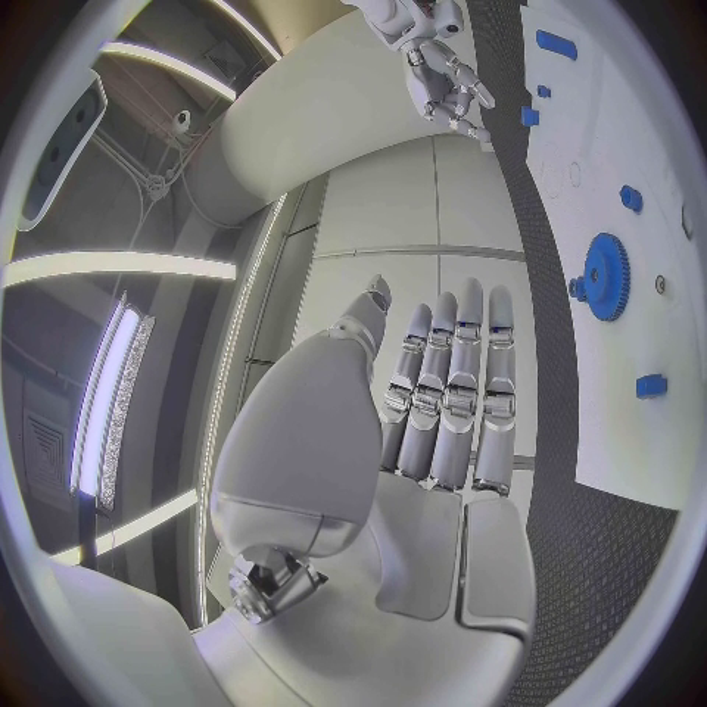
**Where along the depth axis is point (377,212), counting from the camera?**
118.7cm

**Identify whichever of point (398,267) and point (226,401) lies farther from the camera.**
point (226,401)

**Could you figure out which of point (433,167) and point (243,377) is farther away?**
point (243,377)

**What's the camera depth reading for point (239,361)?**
161.0cm

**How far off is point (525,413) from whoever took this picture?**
65.9cm

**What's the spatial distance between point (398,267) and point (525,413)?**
85.7cm

